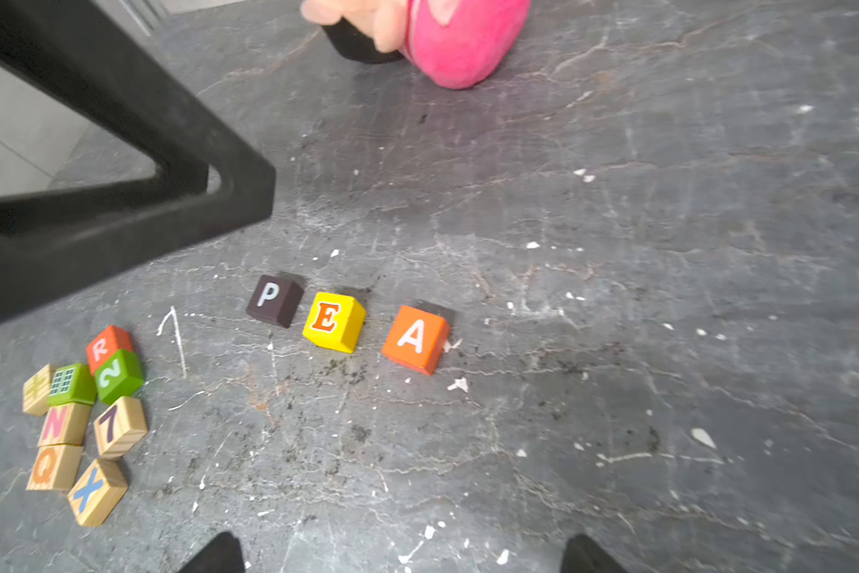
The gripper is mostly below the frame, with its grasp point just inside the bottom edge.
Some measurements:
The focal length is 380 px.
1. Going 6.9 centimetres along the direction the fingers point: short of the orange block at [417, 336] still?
Yes.
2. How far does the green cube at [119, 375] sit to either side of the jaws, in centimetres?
22.1 centimetres left.
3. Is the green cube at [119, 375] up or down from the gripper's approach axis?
Down.
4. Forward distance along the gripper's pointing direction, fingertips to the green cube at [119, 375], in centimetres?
Approx. 17.9 centimetres.
